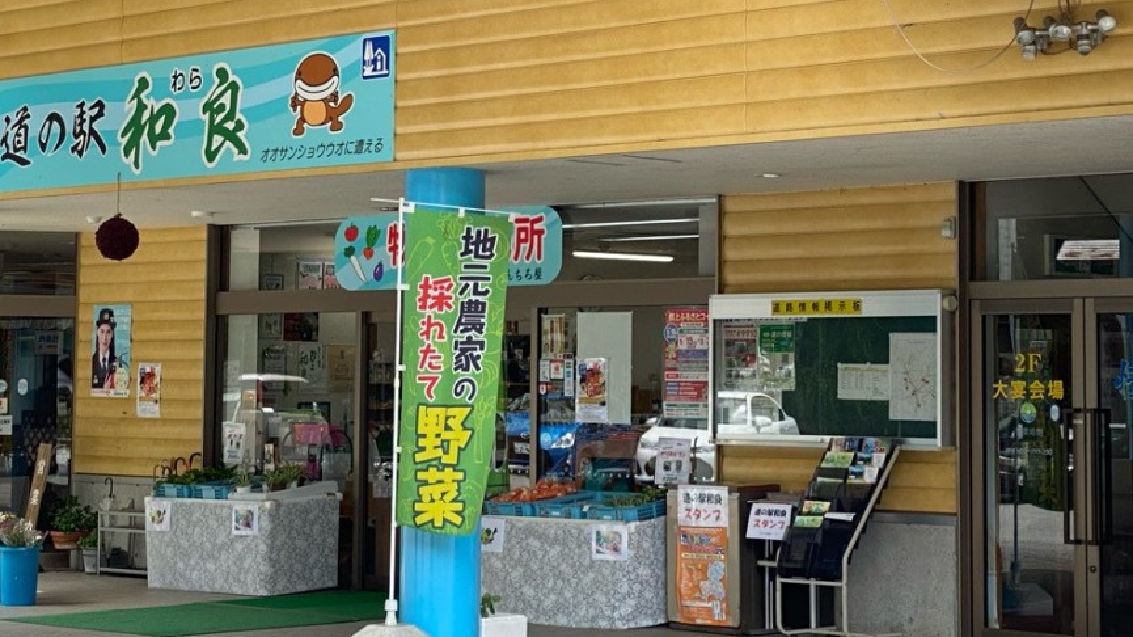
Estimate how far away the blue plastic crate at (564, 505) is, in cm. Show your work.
Edges: (534, 505), (586, 505)
Real size ~ 33.9 cm
Apparent size = 586 - 534 = 52 px
Focal length ~ 2000 px
Depth = focal length * real size / apparent size = 2000 * 33.9 / 52 = 1303.8 cm
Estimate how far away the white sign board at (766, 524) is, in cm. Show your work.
Edges: (746, 522), (791, 522)
Real size ~ 27.2 cm
Apparent size = 791 - 746 = 45 px
Depth = focal length * real size / apparent size = 2000 * 27.2 / 45 = 1208.9 cm
